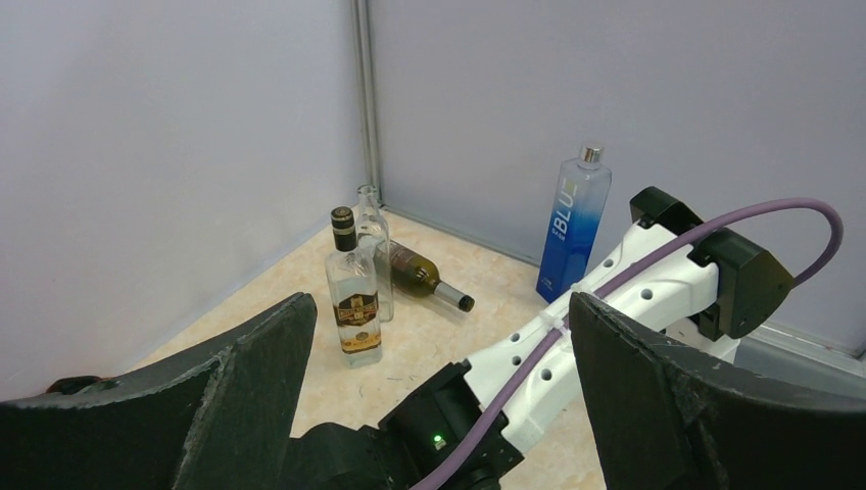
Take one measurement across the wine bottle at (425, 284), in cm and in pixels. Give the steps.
Actual size: about 6.1 cm
Endpoints: (419, 296), (435, 266)
Apparent size = sqrt((435 - 419)^2 + (296 - 266)^2) = 34 px
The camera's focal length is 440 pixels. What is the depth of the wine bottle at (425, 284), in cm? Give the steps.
Depth = focal length * actual size / apparent size = 440 * 6.1 / 34 = 78.9 cm
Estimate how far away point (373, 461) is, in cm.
27.4
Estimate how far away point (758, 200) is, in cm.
69.5
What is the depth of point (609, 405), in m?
0.113
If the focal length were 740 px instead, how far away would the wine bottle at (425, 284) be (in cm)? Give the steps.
Depth = focal length * actual size / apparent size = 740 * 6.1 / 34 = 132.8 cm
